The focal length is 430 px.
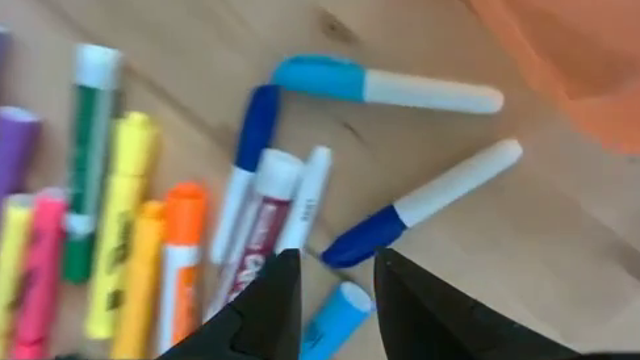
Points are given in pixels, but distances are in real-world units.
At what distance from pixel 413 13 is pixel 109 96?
0.140 meters

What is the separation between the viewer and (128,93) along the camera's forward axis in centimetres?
20.7

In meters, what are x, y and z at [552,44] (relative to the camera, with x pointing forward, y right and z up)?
(0.155, 0.082, 0.048)

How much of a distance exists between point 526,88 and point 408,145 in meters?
0.047

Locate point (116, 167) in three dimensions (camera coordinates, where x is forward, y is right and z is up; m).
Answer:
(0.198, -0.096, 0.006)

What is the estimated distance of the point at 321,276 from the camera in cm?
19.4

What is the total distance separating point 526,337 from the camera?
0.214 ft

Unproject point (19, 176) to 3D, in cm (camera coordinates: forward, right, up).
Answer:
(22.8, -16.5, 0.2)

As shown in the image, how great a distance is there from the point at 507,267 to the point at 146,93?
0.586 ft

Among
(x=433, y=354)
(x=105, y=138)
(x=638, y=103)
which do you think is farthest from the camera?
(x=105, y=138)

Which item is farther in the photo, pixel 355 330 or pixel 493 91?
pixel 355 330

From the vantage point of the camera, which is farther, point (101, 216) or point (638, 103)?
point (101, 216)

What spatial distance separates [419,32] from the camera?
166 millimetres

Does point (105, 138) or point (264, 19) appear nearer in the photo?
point (264, 19)

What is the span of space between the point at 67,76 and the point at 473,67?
0.194m

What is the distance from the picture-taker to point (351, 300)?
17.9 cm

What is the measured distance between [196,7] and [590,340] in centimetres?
21.4

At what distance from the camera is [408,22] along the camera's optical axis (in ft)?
0.548

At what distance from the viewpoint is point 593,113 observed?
0.507 feet

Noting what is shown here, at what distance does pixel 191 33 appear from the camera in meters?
0.193

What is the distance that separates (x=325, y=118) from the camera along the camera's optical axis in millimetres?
182

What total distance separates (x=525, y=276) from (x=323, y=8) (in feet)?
0.438

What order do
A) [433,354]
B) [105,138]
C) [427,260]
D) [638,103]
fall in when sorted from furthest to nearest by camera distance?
[105,138] > [427,260] > [638,103] > [433,354]
